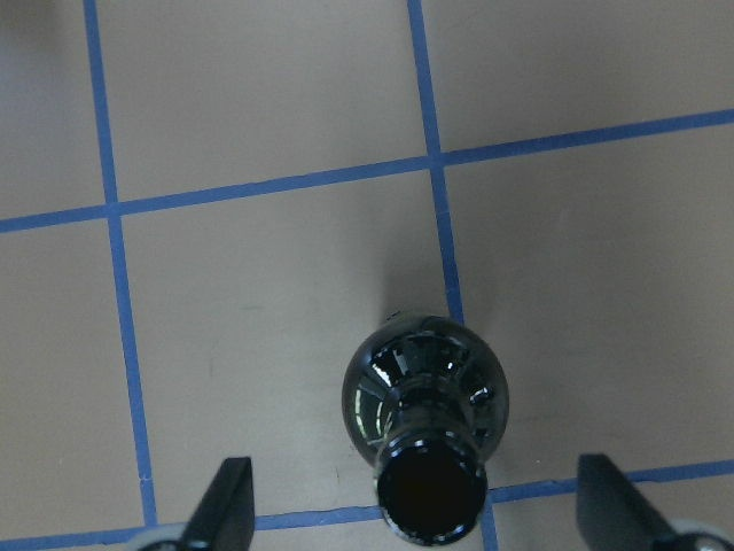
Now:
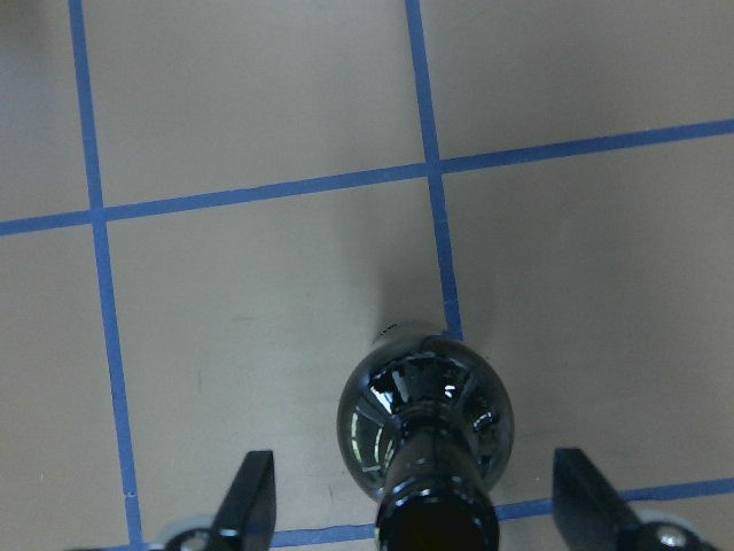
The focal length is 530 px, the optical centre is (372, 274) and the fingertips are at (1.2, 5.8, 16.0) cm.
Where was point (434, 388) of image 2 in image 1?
[432, 363]
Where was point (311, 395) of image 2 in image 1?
[318, 381]
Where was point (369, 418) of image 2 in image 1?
[371, 393]
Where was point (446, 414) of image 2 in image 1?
[444, 387]
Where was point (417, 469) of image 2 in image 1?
[412, 426]
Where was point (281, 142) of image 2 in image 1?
[287, 138]
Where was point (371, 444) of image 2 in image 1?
[372, 418]
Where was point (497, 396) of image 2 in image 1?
[493, 374]
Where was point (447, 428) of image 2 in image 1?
[445, 400]
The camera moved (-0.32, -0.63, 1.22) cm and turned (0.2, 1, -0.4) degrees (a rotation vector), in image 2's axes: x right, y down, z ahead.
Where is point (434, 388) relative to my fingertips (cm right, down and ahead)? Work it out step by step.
In image 1: (432, 363)
Lens distortion: small
Without the rotation = (432, 363) rotated by (-0.2, -1, 0.4) degrees = (422, 365)
Parallax in y = 365 − 388 = -23 px
Pixels from centre = 365 − 274 = 91 px
Depth = (focal length × move down − pixels from centre × move ahead) ÷ parallax = (530 × (-0.63) − 91 × 1.22) ÷ (-23) = (-333.9 − 111.02) ÷ (-23) = -444.92 ÷ (-23) = 19.3 cm
Right of the camera = (x − centre x) × depth ÷ focal length = (434 − 372) × 19.3 ÷ 530 = 2.3 cm
Down from the camera = (y − centre y) × depth ÷ focal length = (388 − 274) × 19.3 ÷ 530 = 4.2 cm
From the fingertips = (right, down, depth) − fingertips = (2.3, 4.2, 19.3) − (1.2, 5.8, 16.0) = (1.1, -1.6, 3.3) cm
Between the fingers? no
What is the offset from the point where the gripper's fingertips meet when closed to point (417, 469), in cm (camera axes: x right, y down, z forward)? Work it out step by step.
In image 1: (412, 426)
Lens distortion: small
Without the rotation = (412, 426) rotated by (-0.2, -1, 0.4) degrees = (402, 428)
Parallax in y = 428 − 469 = -41 px
Pixels from centre = 428 − 274 = 154 px
Depth = (focal length × move down − pixels from centre × move ahead) ÷ parallax = (530 × (-0.63) − 154 × 1.22) ÷ (-41) = (-333.9 − 187.88) ÷ (-41) = -521.78 ÷ (-41) = 12.7 cm
Right of the camera = (x − centre x) × depth ÷ focal length = (417 − 372) × 12.7 ÷ 530 = 1.1 cm
Down from the camera = (y − centre y) × depth ÷ focal length = (469 − 274) × 12.7 ÷ 530 = 4.7 cm
From the fingertips = (right, down, depth) − fingertips = (1.1, 4.7, 12.7) − (1.2, 5.8, 16.0) = (-0.1, -1.1, -3.3) cm
Between the fingers? maybe
